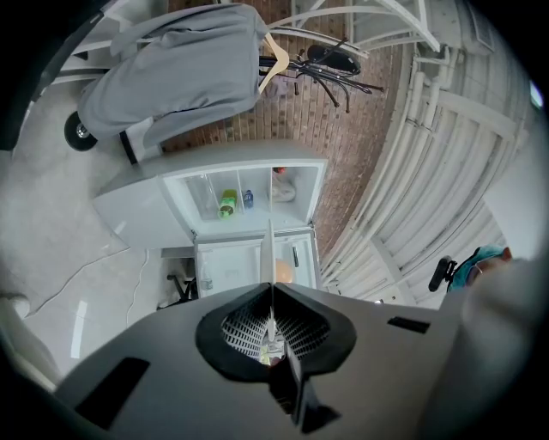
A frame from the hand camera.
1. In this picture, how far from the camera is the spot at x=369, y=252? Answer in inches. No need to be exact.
72 in
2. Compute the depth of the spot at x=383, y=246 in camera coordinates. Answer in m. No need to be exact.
1.49 m
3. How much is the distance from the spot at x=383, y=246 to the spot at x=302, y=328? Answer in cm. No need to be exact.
211 cm
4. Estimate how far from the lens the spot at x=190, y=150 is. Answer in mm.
779 mm
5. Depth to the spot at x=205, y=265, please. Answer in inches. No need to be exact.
28 in
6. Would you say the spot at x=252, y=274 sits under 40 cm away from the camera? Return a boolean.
False
